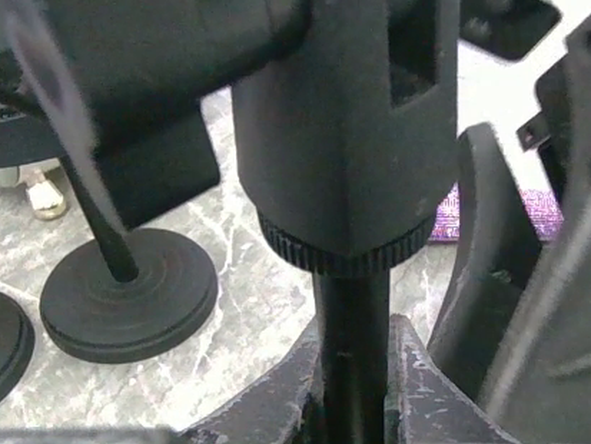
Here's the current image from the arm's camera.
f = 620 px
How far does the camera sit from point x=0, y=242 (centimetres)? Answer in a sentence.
Point x=0, y=242 appears at a camera distance of 49.2 cm.
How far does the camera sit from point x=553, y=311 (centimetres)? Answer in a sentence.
Point x=553, y=311 appears at a camera distance of 13.1 cm.
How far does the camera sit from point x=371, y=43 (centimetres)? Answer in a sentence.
Point x=371, y=43 appears at a camera distance of 7.3 cm.
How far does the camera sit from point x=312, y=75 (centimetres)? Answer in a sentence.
Point x=312, y=75 appears at a camera distance of 7.6 cm.
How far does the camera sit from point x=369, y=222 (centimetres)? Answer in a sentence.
Point x=369, y=222 appears at a camera distance of 8.5 cm.
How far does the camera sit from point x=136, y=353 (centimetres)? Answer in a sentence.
Point x=136, y=353 appears at a camera distance of 39.7 cm.
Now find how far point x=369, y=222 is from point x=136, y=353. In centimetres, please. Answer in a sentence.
distance from point x=136, y=353 to point x=369, y=222 is roughly 34.0 cm
